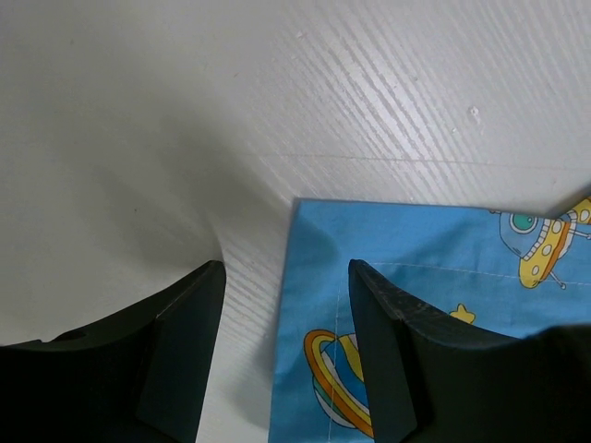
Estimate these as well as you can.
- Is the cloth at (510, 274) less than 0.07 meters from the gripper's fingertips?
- No.
